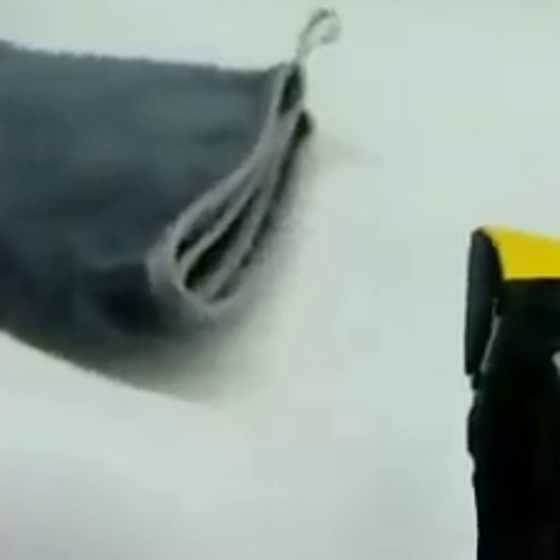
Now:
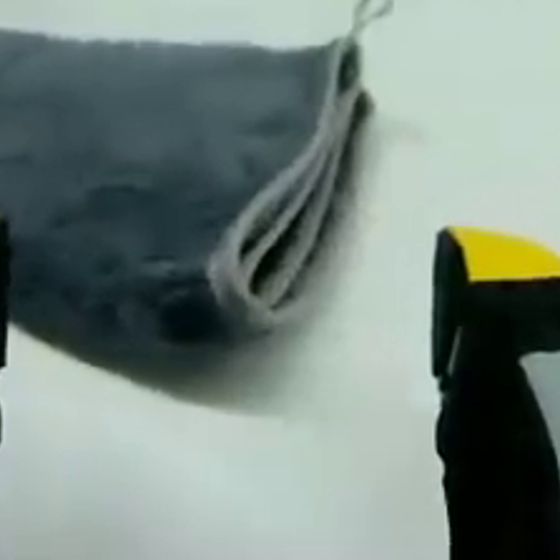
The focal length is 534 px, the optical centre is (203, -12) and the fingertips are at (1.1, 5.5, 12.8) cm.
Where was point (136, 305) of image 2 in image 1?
[85, 296]
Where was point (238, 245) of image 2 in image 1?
[175, 245]
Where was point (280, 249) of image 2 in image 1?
[216, 251]
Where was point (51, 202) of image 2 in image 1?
[12, 201]
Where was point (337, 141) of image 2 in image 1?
[277, 156]
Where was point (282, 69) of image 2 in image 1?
[232, 86]
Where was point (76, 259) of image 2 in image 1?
[32, 254]
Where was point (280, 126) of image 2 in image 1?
[223, 139]
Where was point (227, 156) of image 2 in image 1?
[173, 164]
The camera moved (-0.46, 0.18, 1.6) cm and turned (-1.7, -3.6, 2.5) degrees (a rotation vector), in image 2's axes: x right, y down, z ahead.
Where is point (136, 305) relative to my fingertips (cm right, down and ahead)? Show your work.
In image 1: (85, 296)
Lens distortion: too large to triangulate
Depth by eye ~ 13.5 cm
Right of the camera ~ -2.0 cm
Down from the camera ~ 9.3 cm
From the fingertips = (right, down, depth) - fingertips = (-2.0, 9.3, 13.5) - (1.1, 5.5, 12.8) = (-3.1, 3.8, 0.7) cm
Between the fingers? no
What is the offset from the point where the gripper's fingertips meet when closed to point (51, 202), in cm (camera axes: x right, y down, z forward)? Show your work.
In image 1: (12, 201)
Lens distortion: too large to triangulate
Depth by eye ~ 18.4 cm
Right of the camera ~ -5.7 cm
Down from the camera ~ 8.1 cm
From the fingertips = (right, down, depth) - fingertips = (-5.7, 8.1, 18.4) - (1.1, 5.5, 12.8) = (-6.8, 2.6, 5.6) cm
Between the fingers? no
